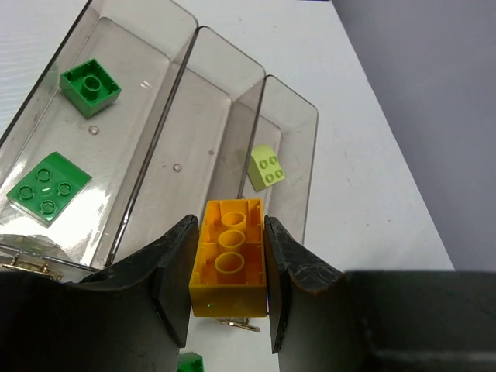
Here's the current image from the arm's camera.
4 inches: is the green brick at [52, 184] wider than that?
No.
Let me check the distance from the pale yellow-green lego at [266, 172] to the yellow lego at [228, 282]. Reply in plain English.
Going straight from the pale yellow-green lego at [266, 172] to the yellow lego at [228, 282] covers 8 inches.
